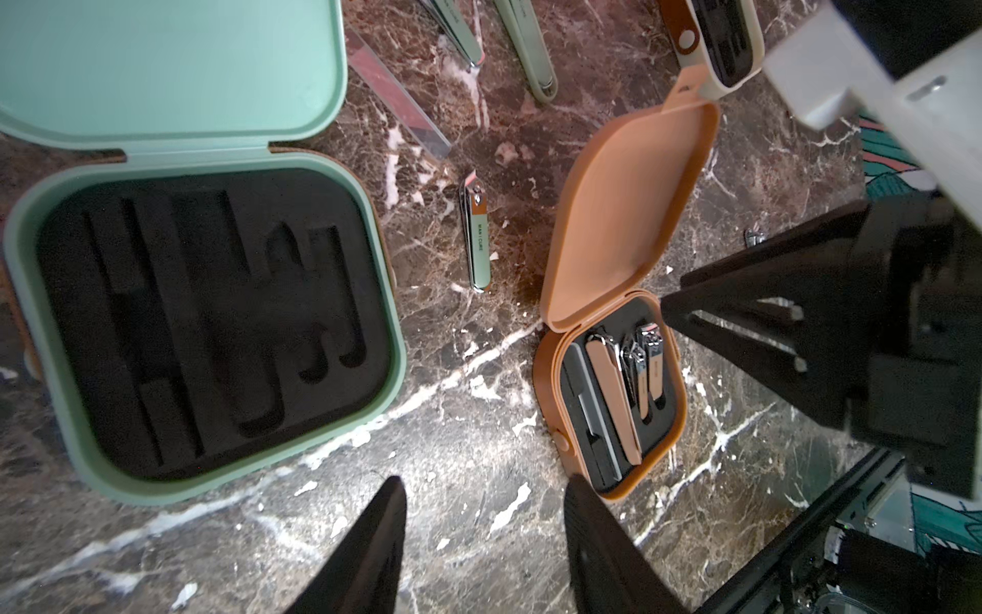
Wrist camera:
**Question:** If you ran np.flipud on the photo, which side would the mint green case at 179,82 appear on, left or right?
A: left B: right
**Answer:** A

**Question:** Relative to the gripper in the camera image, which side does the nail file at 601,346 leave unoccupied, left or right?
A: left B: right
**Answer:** A

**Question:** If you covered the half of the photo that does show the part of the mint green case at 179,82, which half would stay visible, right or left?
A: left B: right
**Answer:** B

